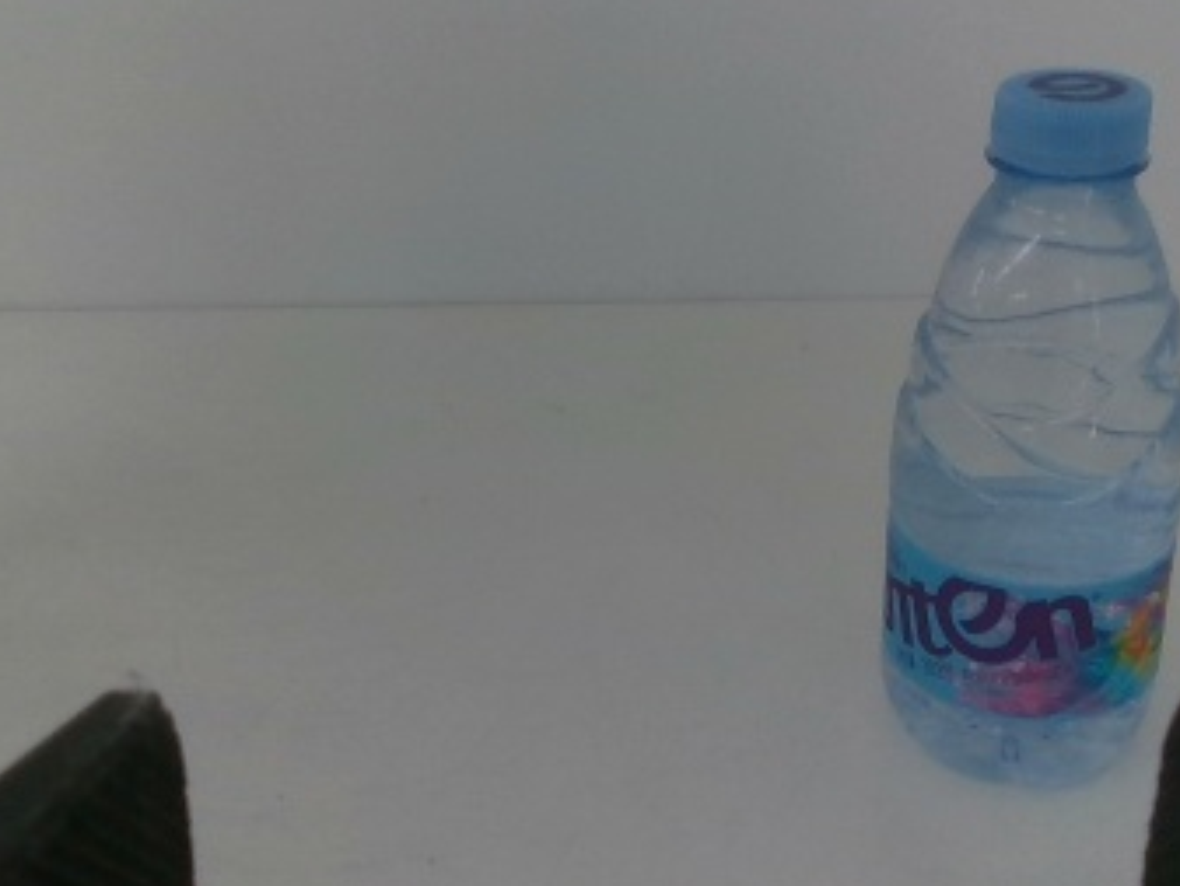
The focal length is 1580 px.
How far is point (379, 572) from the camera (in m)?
0.470
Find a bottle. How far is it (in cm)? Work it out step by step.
Location: (1048, 400)
Endpoints: (1019, 781), (1059, 71)
Apparent span = √((1059 − 1019)² + (781 − 71)²) = 711 px
Actual span ≈ 16.3 cm
Depth = focal length × actual span / apparent span = 1580 × 16.3 / 711 = 36.2 cm
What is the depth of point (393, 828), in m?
0.375
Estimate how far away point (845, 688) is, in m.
0.422
